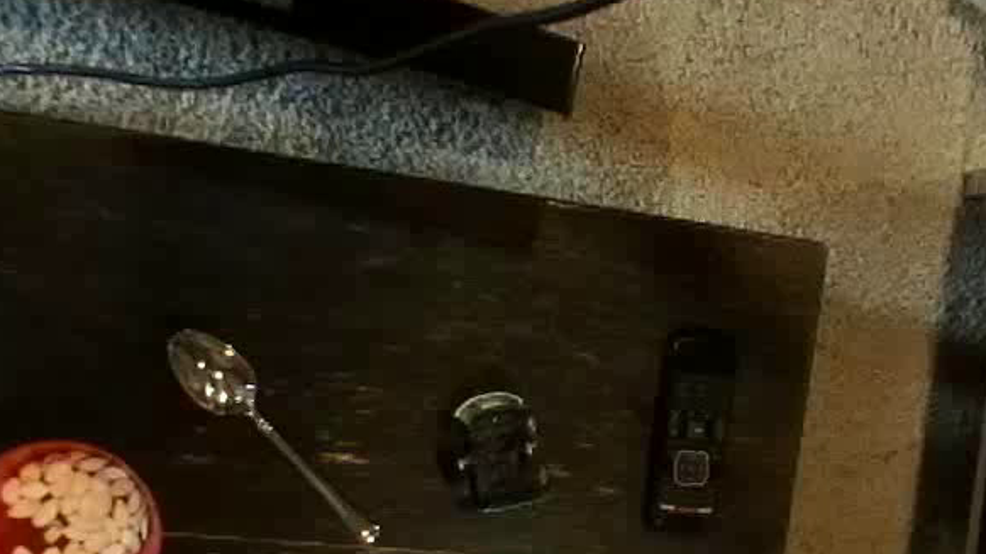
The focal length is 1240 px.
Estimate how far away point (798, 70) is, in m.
1.35
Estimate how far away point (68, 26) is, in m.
1.15
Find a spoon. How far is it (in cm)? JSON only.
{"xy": [214, 371], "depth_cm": 84.4}
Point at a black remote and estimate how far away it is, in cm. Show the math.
Location: (697, 354)
Opposite edges: (678, 527), (704, 329)
Apparent size = sqrt((704 - 678)^2 + (527 - 329)^2) = 200 px
Actual size: about 15.0 cm
Depth = focal length * actual size / apparent size = 1240 * 15.0 / 200 = 93.0 cm
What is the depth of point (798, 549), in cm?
141.3
